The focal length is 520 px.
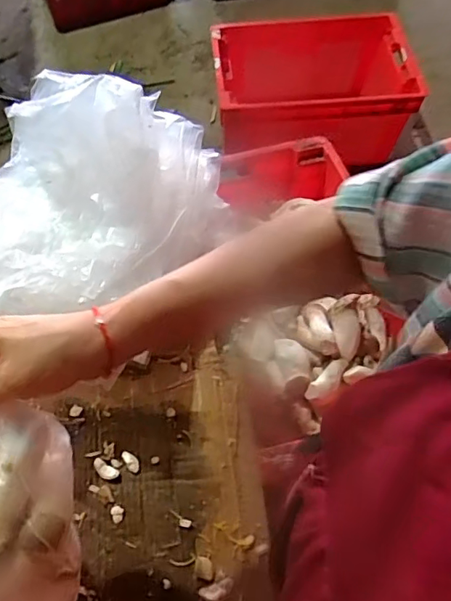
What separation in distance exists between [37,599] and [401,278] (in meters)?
0.32

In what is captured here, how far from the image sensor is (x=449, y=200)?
0.32m

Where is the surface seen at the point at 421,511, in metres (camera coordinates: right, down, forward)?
(0.096, 0.104, 0.276)

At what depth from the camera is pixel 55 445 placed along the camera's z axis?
1.112 feet

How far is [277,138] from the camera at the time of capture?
1.63m

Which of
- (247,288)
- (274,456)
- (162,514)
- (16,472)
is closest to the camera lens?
(16,472)

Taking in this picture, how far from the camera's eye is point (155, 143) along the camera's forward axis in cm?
55.3

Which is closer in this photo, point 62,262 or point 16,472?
point 16,472

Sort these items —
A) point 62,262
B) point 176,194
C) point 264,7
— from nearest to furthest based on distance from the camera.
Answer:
1. point 62,262
2. point 176,194
3. point 264,7

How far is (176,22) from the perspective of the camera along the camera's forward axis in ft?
6.99

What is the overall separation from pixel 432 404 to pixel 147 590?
0.34 meters

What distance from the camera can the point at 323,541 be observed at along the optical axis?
0.40 m

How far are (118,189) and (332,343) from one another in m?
0.47

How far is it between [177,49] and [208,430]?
6.330 ft

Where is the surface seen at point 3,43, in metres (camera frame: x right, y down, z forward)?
(-0.921, -1.068, 2.045)

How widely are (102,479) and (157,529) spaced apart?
7.3 centimetres

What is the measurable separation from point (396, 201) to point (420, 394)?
0.13 metres

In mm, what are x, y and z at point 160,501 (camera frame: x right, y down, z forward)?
(-66, 196, 516)

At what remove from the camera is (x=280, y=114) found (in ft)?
5.05

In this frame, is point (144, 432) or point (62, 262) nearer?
point (62, 262)

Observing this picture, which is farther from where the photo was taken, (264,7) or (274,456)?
(264,7)

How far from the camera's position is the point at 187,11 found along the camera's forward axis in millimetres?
2142

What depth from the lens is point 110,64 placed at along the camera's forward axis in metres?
2.05
